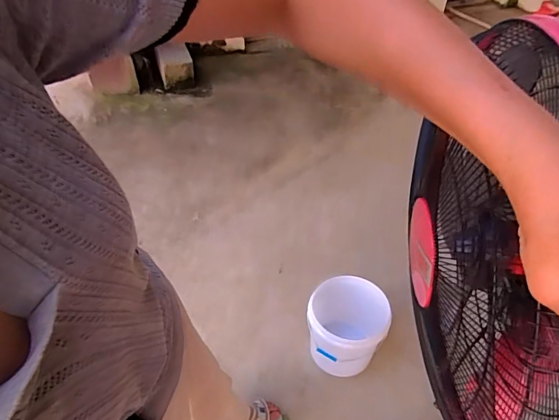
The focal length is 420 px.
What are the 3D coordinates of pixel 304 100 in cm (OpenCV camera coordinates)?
(16.0, -68.7, 279.1)

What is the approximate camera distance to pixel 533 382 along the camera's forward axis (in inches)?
20.58

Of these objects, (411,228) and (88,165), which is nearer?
(88,165)

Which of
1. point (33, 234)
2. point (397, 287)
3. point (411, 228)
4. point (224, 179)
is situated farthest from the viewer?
point (224, 179)

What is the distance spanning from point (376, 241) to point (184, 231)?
0.880 m

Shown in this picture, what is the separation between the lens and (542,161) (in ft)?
0.781

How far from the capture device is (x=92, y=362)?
0.824ft

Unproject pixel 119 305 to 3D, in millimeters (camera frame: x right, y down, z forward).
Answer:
(-112, 68, 292)

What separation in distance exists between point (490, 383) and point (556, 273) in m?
0.390

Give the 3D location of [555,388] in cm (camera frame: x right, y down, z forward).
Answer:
(35.0, 22.7, 51.1)

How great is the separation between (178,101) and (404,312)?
192.3 cm

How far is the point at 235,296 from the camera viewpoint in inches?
66.12

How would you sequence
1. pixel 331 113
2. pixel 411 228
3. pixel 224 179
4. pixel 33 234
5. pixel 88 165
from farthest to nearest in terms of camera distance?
pixel 331 113, pixel 224 179, pixel 411 228, pixel 88 165, pixel 33 234

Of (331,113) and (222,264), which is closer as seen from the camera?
(222,264)

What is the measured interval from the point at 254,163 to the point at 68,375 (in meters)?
2.186

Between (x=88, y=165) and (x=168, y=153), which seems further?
(x=168, y=153)

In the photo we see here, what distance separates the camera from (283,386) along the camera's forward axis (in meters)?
1.378

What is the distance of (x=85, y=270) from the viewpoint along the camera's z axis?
24.9cm

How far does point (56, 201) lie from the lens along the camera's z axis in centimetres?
23.2

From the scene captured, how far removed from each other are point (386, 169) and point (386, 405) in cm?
120.5

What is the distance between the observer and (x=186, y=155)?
94.64 inches

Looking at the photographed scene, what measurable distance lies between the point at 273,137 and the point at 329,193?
0.614 meters

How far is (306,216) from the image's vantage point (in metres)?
1.973
